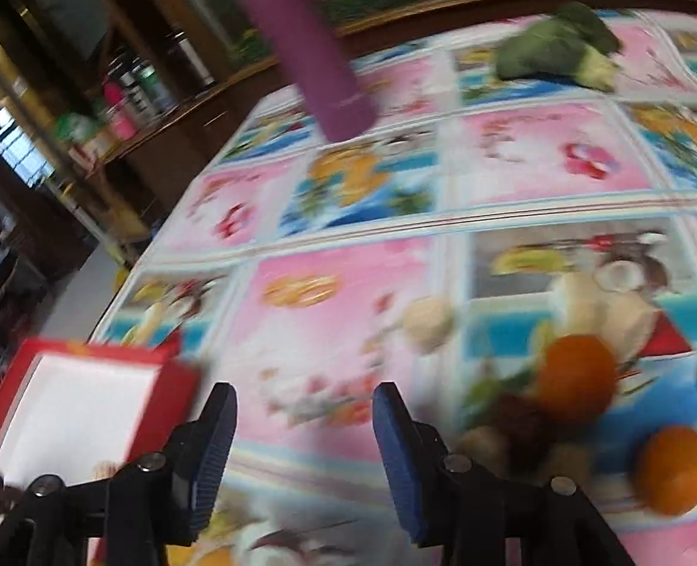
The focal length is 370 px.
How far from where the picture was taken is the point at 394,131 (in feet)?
1.023

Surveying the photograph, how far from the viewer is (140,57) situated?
1234mm

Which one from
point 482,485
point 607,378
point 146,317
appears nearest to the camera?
point 482,485

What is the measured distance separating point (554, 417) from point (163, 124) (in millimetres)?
1525

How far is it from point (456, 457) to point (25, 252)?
420.5 centimetres

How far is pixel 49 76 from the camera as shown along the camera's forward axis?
1257mm

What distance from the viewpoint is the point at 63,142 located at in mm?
1407

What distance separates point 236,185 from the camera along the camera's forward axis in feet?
1.194

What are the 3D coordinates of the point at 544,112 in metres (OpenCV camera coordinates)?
(0.163, -0.138, 0.247)

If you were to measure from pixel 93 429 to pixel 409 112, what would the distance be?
0.377m

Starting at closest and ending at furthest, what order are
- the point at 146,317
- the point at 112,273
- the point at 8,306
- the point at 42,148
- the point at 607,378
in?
the point at 607,378 < the point at 146,317 < the point at 42,148 < the point at 112,273 < the point at 8,306

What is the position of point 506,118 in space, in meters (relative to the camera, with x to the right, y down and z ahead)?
(0.131, -0.133, 0.260)

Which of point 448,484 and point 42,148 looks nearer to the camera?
point 448,484

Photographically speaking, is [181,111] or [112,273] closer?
[181,111]

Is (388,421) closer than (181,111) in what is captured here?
Yes

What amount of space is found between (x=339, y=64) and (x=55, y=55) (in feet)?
6.930

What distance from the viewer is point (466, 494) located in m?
0.068

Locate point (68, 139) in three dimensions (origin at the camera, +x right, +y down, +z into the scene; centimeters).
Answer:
(-135.4, -75.0, 134.8)

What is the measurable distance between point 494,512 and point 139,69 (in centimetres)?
184.0

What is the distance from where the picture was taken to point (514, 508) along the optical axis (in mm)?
67

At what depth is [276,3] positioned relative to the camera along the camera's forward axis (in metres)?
0.239

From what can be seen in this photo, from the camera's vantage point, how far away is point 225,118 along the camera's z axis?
127.2 centimetres

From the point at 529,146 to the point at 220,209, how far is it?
278 mm
